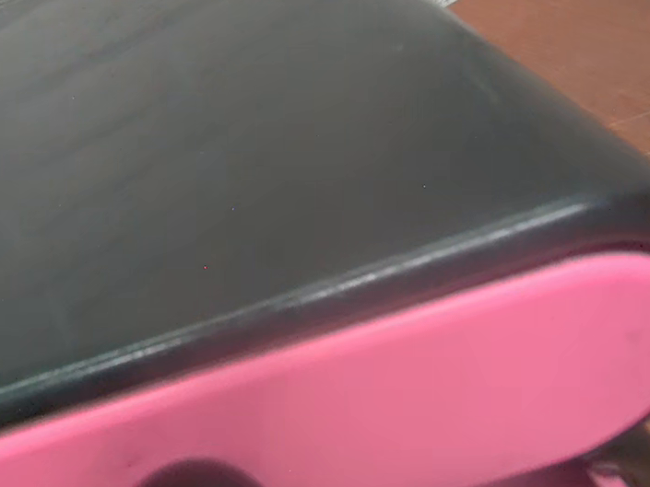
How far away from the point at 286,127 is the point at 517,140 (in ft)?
0.14

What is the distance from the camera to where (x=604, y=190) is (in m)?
0.10

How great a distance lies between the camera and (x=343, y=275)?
9.7 cm

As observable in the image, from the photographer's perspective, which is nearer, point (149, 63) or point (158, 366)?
point (158, 366)

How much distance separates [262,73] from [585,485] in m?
0.11

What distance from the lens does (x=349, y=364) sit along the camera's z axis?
99 mm

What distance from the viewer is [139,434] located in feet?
0.31

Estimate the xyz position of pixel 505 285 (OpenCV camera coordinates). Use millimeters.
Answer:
(25, 5, 102)

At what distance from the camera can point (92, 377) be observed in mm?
90

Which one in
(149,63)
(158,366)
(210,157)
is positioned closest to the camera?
(158,366)

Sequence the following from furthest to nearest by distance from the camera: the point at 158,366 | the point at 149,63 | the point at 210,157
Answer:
the point at 149,63 → the point at 210,157 → the point at 158,366

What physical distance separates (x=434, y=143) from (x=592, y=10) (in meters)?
0.44

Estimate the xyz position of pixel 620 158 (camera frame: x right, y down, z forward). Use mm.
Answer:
(45, -13, 110)

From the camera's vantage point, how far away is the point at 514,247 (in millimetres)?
100

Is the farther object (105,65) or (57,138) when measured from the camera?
(105,65)

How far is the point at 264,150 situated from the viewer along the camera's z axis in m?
0.12

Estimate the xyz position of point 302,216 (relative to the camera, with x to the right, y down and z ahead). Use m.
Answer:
(-0.005, -0.004, 0.107)

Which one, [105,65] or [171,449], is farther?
[105,65]

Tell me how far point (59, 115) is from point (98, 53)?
0.03 meters

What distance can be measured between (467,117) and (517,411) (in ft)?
0.16

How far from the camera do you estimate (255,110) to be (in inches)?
5.20

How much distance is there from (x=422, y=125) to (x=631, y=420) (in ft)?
0.20

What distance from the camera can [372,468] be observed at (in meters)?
0.12
